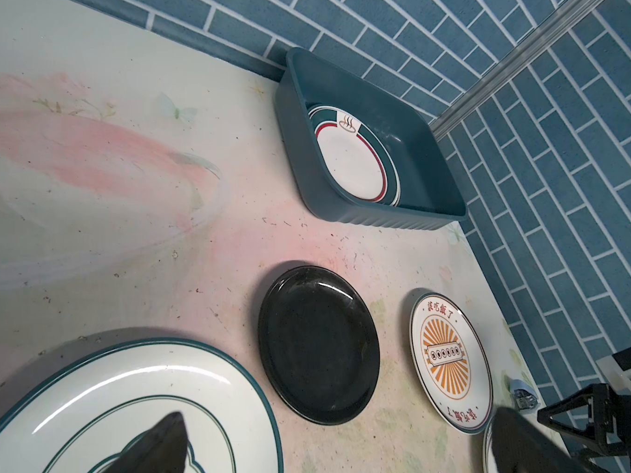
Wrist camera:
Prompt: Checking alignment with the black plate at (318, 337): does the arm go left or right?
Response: left

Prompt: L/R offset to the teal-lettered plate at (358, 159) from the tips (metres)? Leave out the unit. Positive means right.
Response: 0.038

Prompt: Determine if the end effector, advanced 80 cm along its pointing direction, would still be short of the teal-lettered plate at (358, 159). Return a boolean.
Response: False

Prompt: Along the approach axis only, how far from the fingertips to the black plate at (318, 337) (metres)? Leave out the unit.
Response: 0.193

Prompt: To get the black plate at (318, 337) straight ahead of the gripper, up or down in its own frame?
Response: down

